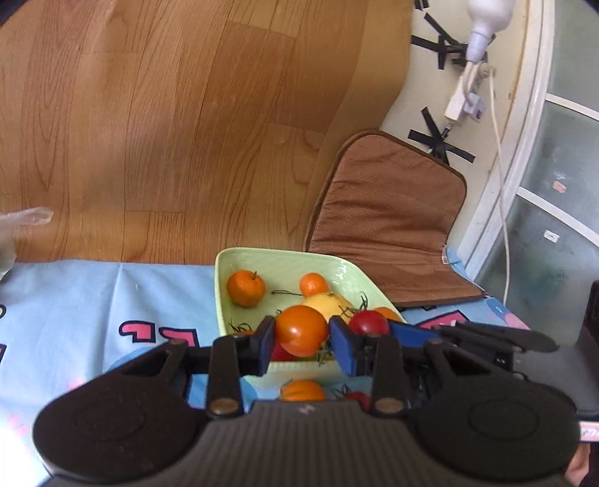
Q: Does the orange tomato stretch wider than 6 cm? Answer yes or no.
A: No
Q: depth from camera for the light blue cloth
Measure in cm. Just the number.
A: 22.7
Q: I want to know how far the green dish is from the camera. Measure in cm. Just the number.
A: 30.6
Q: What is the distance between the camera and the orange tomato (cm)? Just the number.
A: 14.5
